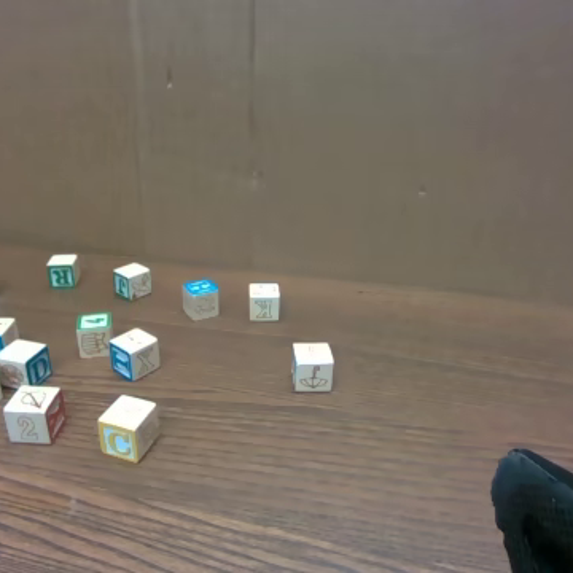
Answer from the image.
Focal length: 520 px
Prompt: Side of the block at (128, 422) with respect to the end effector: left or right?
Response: Left.

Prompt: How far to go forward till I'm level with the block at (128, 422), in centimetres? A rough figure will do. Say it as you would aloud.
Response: Twenty centimetres.

